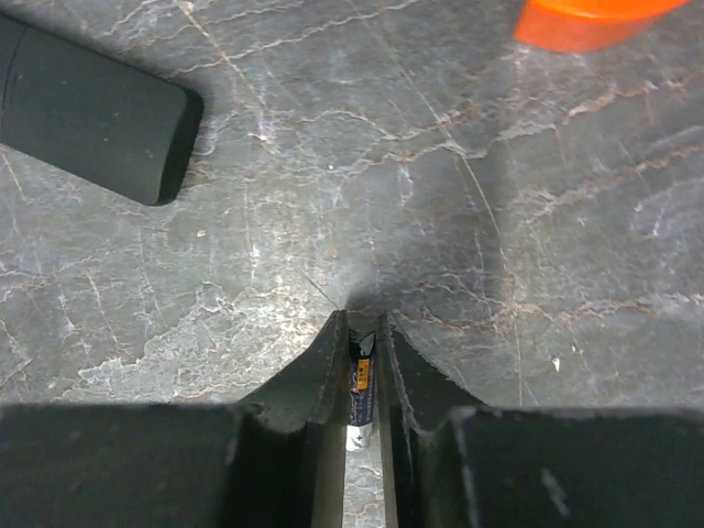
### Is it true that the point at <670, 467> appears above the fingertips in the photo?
no

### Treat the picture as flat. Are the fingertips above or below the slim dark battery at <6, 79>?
below

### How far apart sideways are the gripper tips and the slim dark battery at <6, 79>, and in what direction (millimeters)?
110 mm left

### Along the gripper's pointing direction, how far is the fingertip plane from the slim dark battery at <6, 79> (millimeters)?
55 mm

